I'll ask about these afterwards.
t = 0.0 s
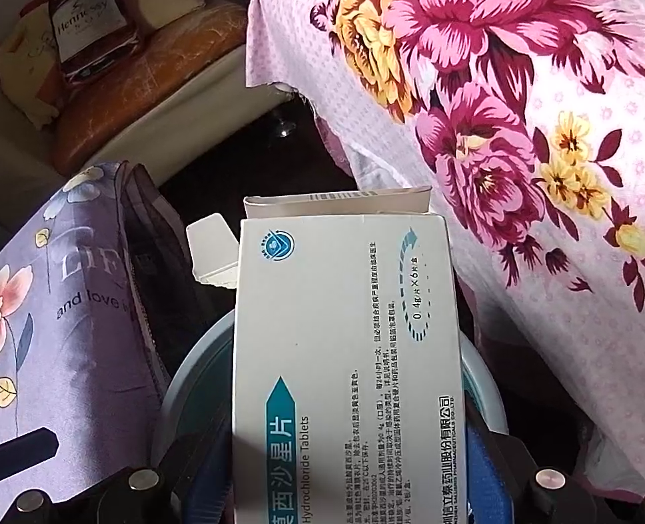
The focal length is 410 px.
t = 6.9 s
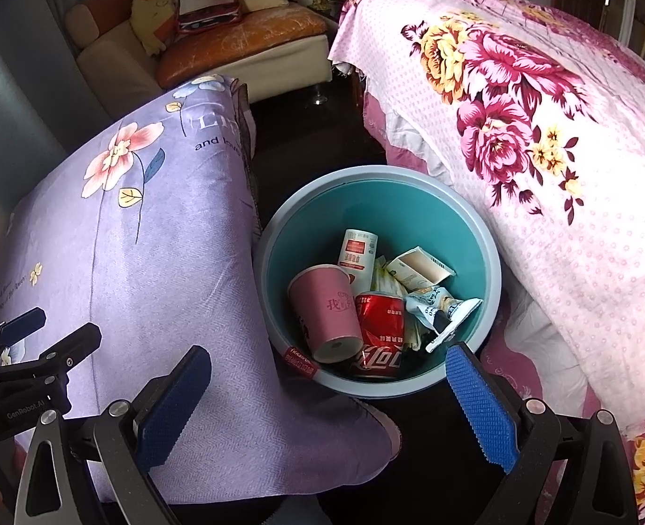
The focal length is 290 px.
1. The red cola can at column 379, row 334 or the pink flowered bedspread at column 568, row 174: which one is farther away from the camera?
The red cola can.
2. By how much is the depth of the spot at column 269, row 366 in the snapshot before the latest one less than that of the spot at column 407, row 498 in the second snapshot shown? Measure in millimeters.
323 mm.
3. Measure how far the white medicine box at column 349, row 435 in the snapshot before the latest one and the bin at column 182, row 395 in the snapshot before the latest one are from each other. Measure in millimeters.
220 mm.
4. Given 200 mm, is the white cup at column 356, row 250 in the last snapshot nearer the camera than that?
No.
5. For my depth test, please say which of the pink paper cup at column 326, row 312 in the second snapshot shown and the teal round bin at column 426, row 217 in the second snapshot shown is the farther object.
The teal round bin.
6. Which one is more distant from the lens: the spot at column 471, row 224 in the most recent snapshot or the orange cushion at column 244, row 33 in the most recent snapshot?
The orange cushion at column 244, row 33 in the most recent snapshot.
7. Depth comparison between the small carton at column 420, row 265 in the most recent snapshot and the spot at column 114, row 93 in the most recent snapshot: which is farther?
The spot at column 114, row 93 in the most recent snapshot.
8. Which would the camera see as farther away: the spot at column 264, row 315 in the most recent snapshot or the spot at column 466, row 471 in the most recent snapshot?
The spot at column 466, row 471 in the most recent snapshot.
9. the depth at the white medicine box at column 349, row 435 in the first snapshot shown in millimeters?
92 mm.
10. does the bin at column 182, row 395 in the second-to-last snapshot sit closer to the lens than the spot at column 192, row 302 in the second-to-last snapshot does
Yes.
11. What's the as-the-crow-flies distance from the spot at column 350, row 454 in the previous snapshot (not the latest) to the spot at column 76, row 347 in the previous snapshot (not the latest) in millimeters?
266 mm.
